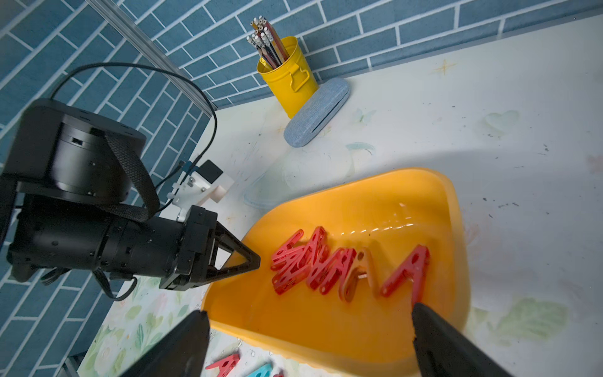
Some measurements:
> Hey, how wide's the grey-blue case? (Unit: centimeters) Leave out the unit.
6.1
> What's the physical length of the grey-blue case? (Unit: centimeters) Leave out the unit.
16.0
> What's the depth to the grey-blue case? (Unit: centimeters) Leave out the unit.
40.7
> How far is the yellow pen cup from me, looking through this camera? (Unit: centimeters) Leave out the unit.
40.3
